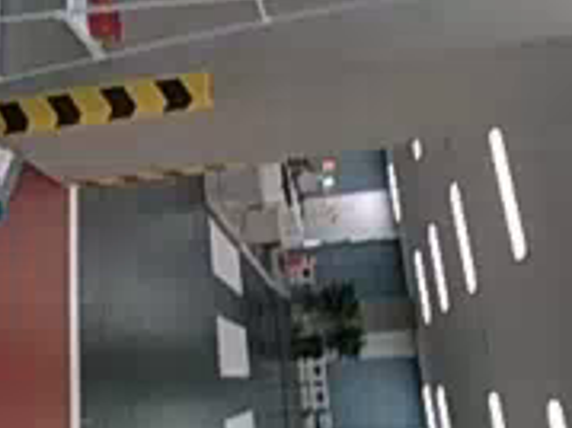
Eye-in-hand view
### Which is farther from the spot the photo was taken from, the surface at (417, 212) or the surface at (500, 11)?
surface at (417, 212)

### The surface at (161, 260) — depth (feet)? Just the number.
15.4

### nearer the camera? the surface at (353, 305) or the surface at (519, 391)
surface at (519, 391)

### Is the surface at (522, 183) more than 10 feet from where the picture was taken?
Yes

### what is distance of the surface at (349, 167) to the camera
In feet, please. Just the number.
45.8

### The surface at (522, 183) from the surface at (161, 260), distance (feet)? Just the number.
10.6

